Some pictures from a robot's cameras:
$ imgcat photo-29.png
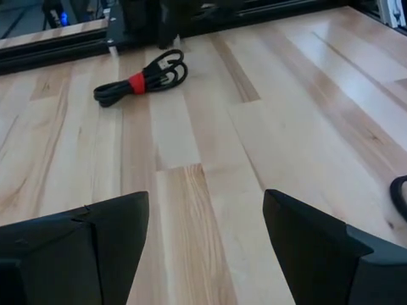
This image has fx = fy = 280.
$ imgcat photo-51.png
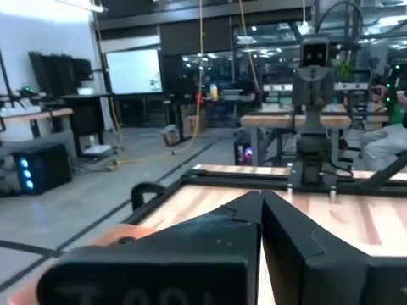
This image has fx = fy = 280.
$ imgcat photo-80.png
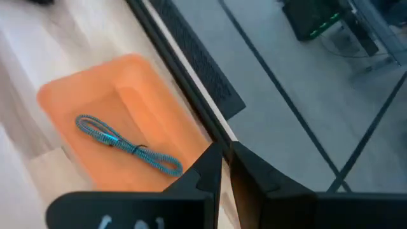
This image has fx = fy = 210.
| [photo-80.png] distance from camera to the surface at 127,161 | 10.5 inches |
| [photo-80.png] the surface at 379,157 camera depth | 91.5 inches |
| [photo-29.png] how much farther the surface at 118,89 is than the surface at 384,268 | 11.5 inches |
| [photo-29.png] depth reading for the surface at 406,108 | 11.7 inches |
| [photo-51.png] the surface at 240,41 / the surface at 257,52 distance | 13.7 inches |
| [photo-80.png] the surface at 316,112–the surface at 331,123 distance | 8.7 inches |
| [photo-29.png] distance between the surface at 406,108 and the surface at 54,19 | 102.2 inches |
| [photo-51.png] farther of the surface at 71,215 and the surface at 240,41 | the surface at 240,41 |
